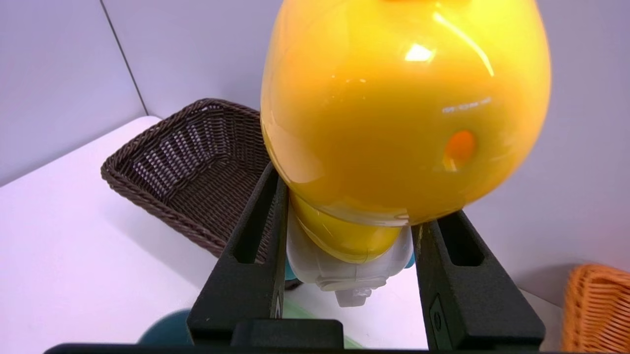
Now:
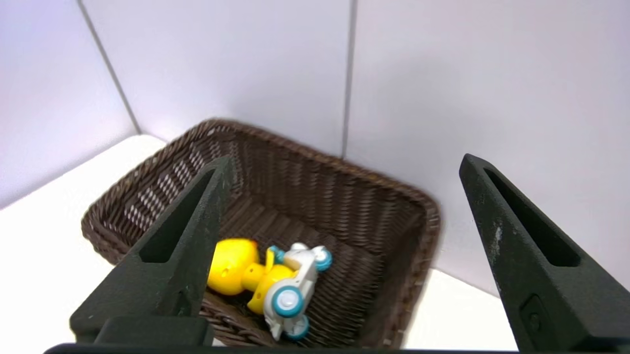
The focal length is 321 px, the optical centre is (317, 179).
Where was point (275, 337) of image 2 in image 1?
hidden
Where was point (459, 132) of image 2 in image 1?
hidden
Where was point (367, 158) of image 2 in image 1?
hidden
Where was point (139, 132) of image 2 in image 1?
[146, 113]
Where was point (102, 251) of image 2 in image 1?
[116, 188]
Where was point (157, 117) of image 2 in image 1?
[161, 100]
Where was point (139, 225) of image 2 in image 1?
[144, 177]
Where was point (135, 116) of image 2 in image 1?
[143, 98]
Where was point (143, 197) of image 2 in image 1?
[148, 157]
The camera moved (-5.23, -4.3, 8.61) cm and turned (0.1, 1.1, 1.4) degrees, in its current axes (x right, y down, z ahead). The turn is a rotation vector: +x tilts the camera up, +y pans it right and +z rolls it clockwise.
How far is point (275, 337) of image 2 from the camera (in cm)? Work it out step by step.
Same point in image 1: hidden, so can't triangulate
Depth ≈ 26.3 cm
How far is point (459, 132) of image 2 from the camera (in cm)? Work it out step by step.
Same point in image 1: hidden, so can't triangulate
Depth ≈ 25.9 cm
